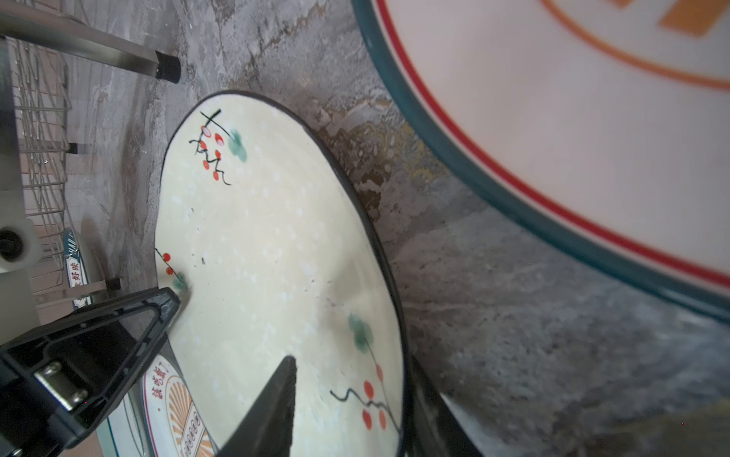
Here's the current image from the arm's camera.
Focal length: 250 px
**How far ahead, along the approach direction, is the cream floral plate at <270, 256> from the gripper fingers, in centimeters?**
The cream floral plate at <270, 256> is 4.7 centimeters ahead.

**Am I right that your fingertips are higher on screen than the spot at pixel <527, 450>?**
Yes.

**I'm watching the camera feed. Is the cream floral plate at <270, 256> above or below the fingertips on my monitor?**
The cream floral plate at <270, 256> appears above the fingertips in the photo.

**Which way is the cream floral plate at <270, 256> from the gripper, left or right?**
Left, that's it.

